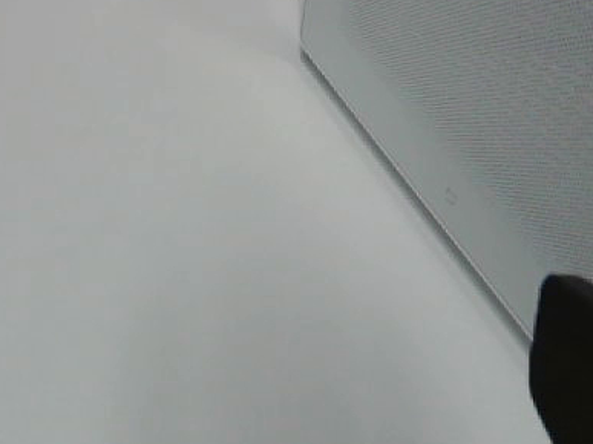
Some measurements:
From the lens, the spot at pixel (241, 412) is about 36.5 centimetres away.
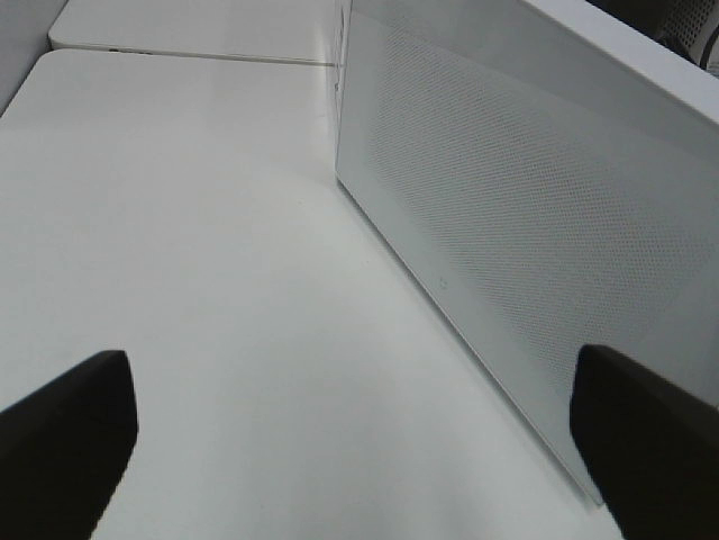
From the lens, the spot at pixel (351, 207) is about 53.6 centimetres away.
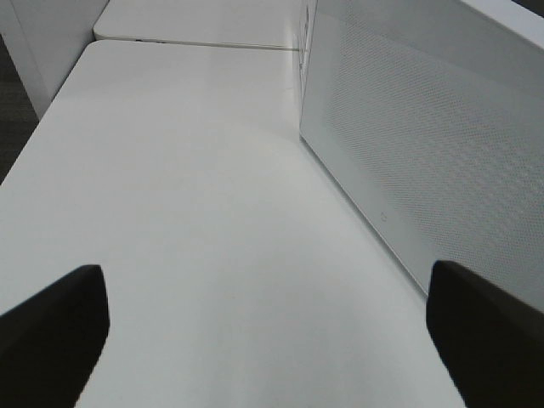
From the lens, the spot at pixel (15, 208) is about 43.9 centimetres away.
